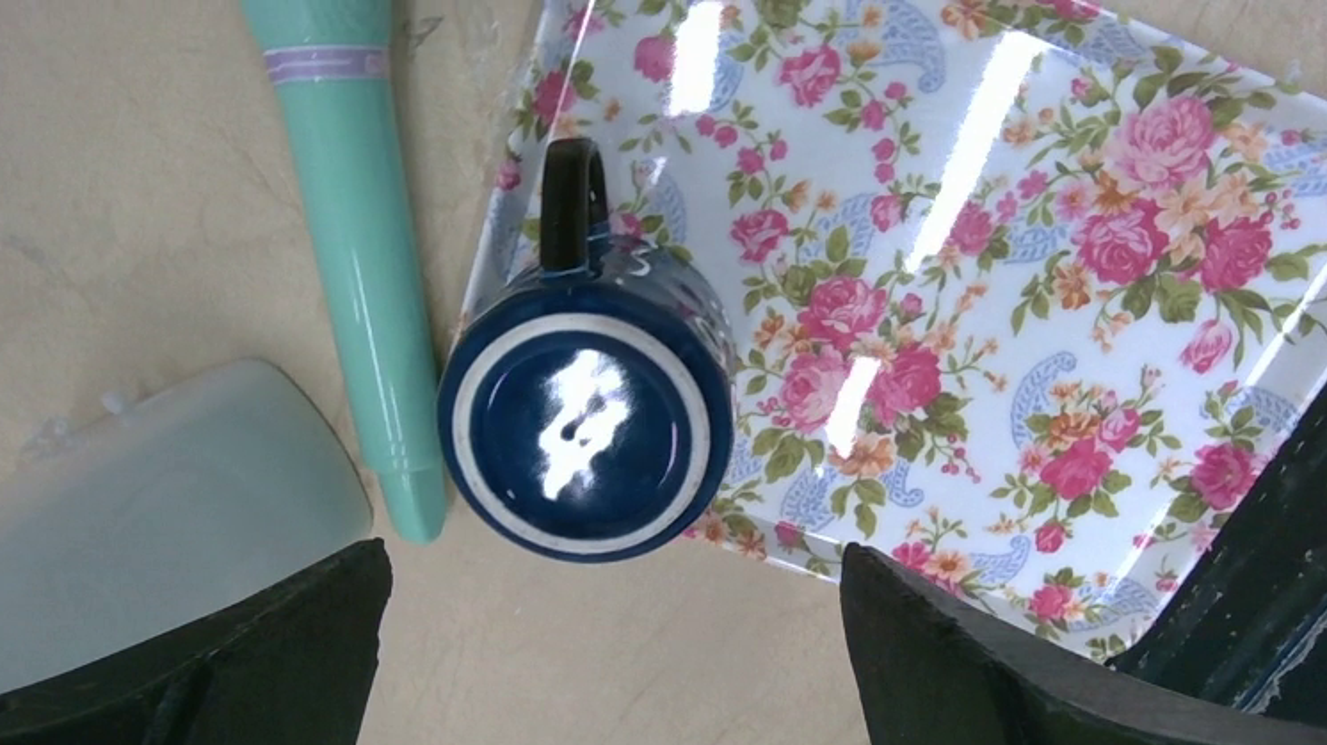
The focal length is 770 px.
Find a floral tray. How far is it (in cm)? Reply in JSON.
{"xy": [1048, 267], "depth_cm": 26.9}
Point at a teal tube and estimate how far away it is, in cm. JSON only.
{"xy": [361, 232], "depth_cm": 24.5}
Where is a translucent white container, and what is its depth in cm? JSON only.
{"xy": [105, 496], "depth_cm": 21.9}
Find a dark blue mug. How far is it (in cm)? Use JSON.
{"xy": [584, 408], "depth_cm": 20.4}
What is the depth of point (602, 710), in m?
0.349
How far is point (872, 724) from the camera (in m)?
0.127
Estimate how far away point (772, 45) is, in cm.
24.6
